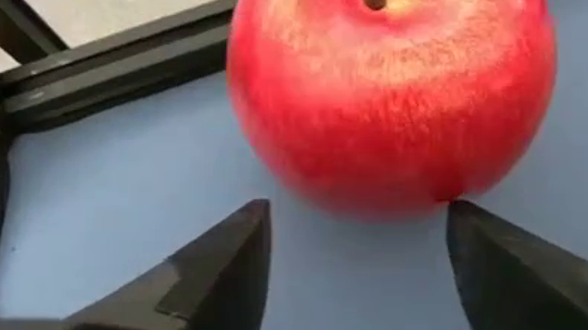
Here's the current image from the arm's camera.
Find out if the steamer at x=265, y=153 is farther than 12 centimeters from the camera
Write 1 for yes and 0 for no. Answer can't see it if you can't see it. can't see it
